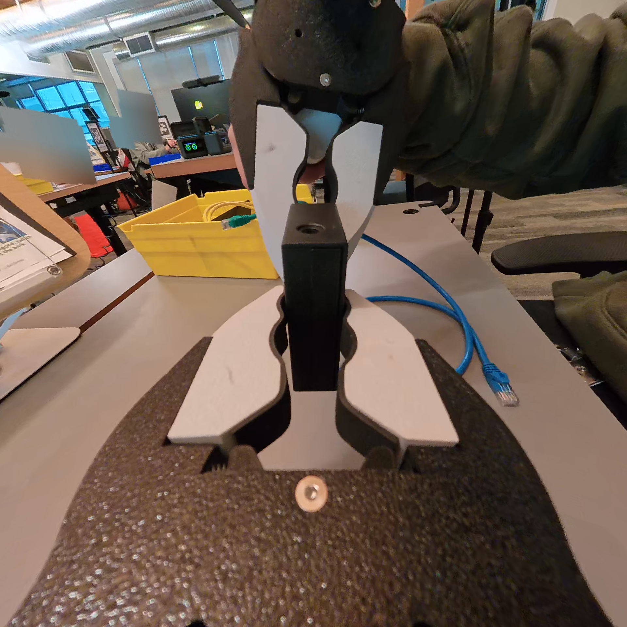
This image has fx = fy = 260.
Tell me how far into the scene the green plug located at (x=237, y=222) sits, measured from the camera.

The green plug located at (x=237, y=222) sits about 0.352 m away.

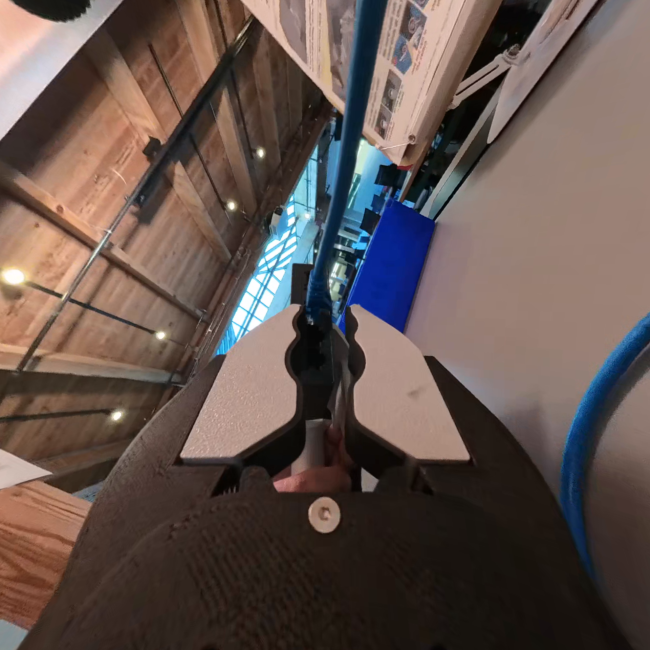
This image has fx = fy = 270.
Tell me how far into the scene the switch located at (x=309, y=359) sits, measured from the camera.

The switch located at (x=309, y=359) sits about 0.143 m away.

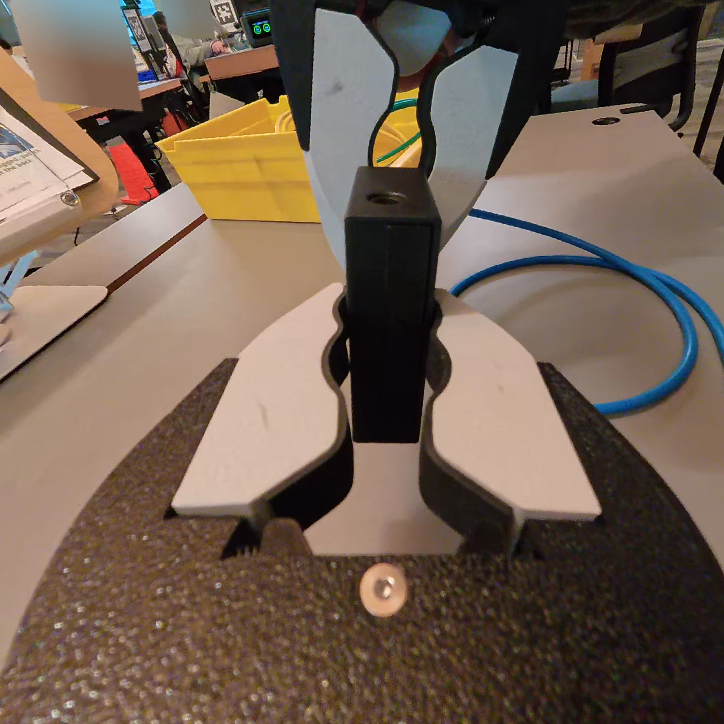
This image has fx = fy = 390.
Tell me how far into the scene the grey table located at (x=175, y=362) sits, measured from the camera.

The grey table located at (x=175, y=362) sits about 0.309 m away.

